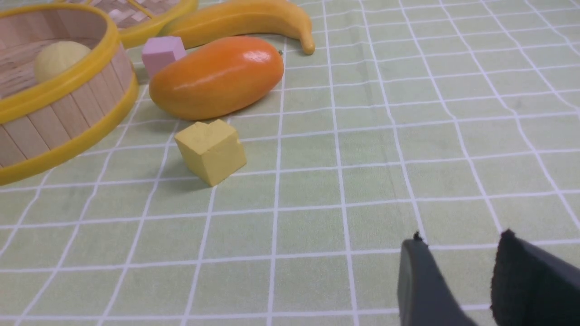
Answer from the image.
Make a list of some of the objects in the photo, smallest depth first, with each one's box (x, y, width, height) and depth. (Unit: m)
yellow cube: [174, 120, 72, 67], 0.306 m
round wooden basket: [0, 3, 139, 182], 0.337 m
orange papaya: [149, 36, 135, 84], 0.361 m
beige ball: [34, 41, 57, 42], 0.372 m
pink cube: [141, 36, 45, 42], 0.418 m
yellow banana: [158, 0, 157, 55], 0.483 m
yellow round tray: [54, 0, 144, 48], 0.506 m

